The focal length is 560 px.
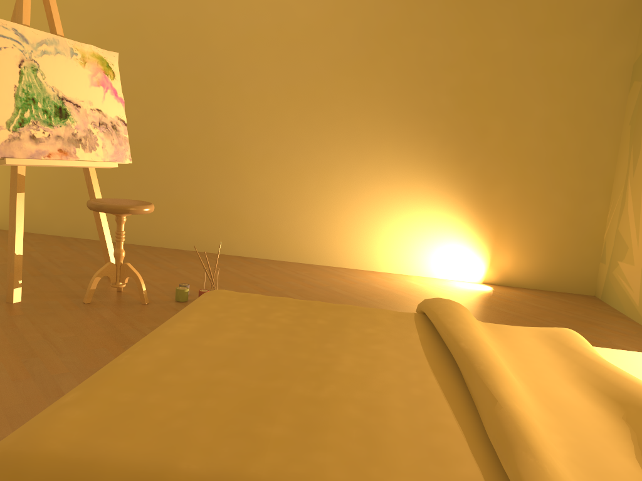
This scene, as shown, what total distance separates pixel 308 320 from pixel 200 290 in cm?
179

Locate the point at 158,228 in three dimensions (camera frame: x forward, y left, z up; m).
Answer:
(4.78, 1.39, 0.11)

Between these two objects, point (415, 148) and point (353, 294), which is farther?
point (415, 148)

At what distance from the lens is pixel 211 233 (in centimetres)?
474

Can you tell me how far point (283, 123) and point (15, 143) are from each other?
2.15 meters

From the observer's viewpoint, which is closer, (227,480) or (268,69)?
(227,480)

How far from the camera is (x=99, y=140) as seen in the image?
341 cm

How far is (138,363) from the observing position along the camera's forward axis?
1162mm

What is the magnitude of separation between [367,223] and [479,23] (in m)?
1.77

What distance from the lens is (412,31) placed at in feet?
14.2

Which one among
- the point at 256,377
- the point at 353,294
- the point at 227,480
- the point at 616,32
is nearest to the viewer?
the point at 227,480

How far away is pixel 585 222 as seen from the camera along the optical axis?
14.4ft

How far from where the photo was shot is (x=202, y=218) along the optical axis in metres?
4.73

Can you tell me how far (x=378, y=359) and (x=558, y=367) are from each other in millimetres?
459

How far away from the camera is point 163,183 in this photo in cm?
472

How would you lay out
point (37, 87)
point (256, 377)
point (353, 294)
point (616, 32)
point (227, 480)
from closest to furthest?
point (227, 480) < point (256, 377) < point (37, 87) < point (353, 294) < point (616, 32)

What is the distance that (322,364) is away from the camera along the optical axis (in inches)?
49.6

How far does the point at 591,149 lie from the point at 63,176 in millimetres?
4364

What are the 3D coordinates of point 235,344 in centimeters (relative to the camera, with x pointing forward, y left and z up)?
(133, 21, -25)

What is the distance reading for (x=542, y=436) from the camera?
36.3 inches

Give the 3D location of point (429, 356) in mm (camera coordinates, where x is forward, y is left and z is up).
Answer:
(1377, -268, -287)

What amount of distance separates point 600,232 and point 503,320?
1546mm

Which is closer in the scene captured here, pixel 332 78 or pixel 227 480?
pixel 227 480
